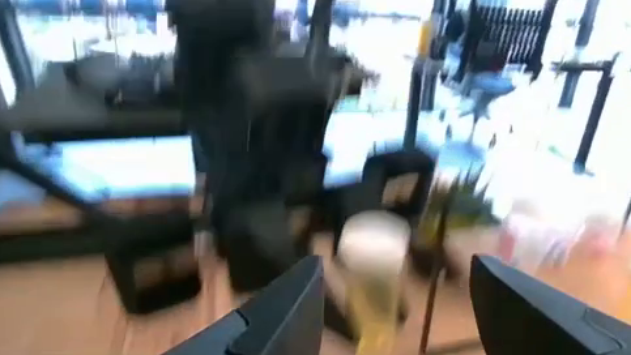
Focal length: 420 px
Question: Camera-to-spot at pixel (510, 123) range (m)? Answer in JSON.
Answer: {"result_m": 3.58}

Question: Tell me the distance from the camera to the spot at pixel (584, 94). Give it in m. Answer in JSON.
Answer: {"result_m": 3.56}

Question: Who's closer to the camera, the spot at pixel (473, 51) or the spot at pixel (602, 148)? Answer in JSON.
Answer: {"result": "spot at pixel (473, 51)"}

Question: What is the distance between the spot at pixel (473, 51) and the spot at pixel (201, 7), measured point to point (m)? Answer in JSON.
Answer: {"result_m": 2.13}

